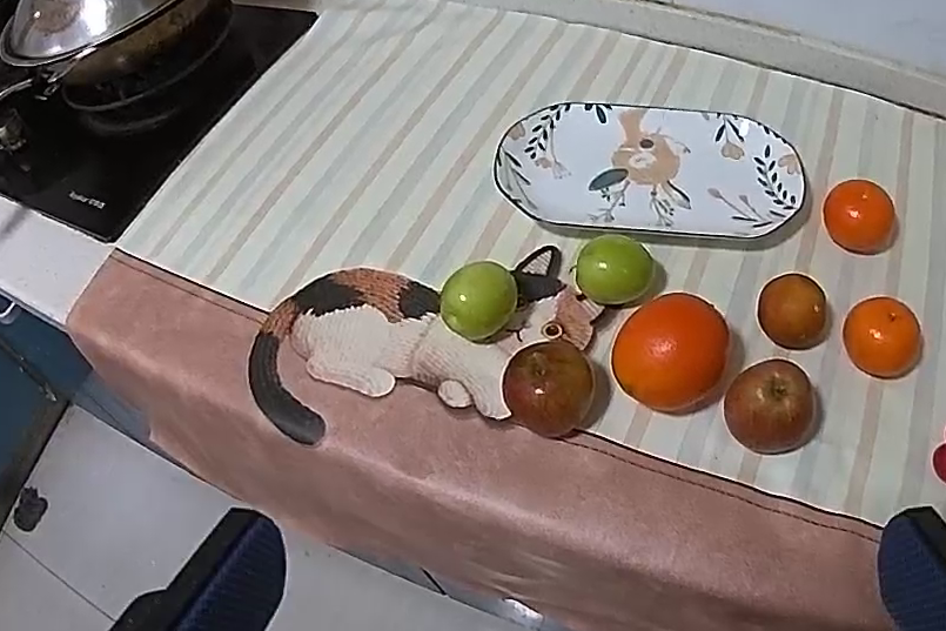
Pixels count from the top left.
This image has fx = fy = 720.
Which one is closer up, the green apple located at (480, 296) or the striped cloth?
green apple
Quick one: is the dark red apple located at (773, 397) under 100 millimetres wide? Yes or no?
Yes
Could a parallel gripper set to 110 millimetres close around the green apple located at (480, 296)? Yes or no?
Yes
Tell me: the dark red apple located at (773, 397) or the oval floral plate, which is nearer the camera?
dark red apple
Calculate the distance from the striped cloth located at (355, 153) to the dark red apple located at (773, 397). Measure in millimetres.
458
